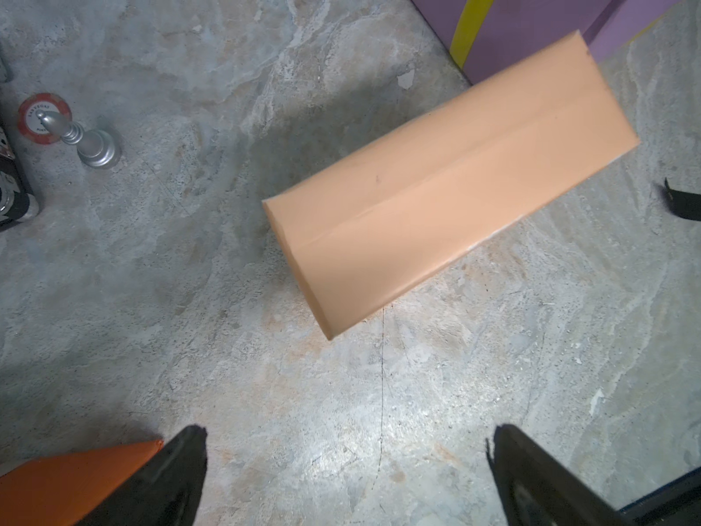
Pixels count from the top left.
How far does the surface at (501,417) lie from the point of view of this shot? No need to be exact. That's 247 millimetres.
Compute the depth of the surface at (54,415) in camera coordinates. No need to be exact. Close to 219 millimetres.
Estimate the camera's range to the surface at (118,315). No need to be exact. Roughly 230 millimetres from the viewpoint.
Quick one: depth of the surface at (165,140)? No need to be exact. Approximately 246 millimetres.
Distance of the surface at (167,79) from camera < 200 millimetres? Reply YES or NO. NO
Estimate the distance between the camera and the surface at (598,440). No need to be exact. It's about 251 millimetres away.
